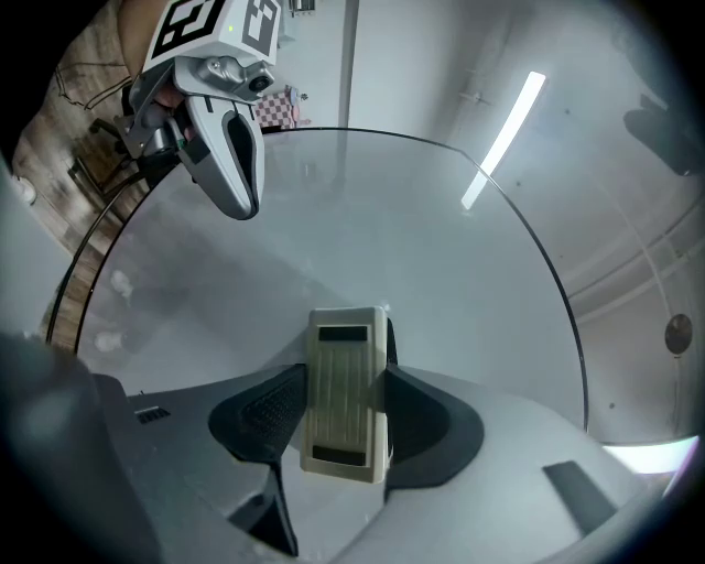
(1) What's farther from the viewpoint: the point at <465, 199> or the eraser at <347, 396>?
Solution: the point at <465, 199>
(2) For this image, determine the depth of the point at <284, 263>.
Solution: about 14.8 centimeters
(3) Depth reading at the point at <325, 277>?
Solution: about 14.6 centimeters
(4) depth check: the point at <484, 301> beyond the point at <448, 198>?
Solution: no
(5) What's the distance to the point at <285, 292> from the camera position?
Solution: about 13.6 centimeters
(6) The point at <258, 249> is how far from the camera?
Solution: about 15.2 centimeters
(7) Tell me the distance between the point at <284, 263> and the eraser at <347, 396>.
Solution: about 12.0 centimeters
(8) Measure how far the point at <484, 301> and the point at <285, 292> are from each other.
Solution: about 20.0 centimeters
